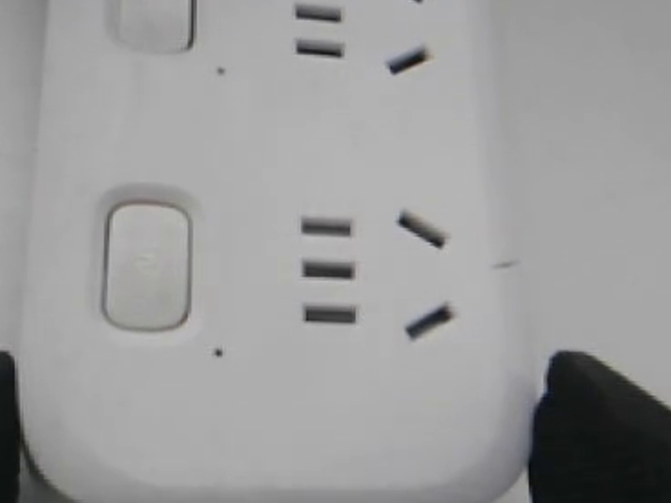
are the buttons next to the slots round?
no, they're rounded rectangles
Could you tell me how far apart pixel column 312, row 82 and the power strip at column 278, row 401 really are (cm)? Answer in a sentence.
distance from pixel column 312, row 82 to the power strip at column 278, row 401 is roughly 4.2 cm
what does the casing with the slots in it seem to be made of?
it looks like smooth, hard plastic.
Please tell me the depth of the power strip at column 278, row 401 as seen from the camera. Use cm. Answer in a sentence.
Along the camera's viewing axis, the power strip at column 278, row 401 is 10.4 cm out.
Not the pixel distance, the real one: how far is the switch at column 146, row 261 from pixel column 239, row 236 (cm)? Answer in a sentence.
Taking depth into account, the switch at column 146, row 261 and pixel column 239, row 236 are 1.2 cm apart.
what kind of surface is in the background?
it's a plain, smooth surface that looks pale grey or white.
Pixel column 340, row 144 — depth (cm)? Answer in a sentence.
The distance from the camera to pixel column 340, row 144 is 11.5 cm.
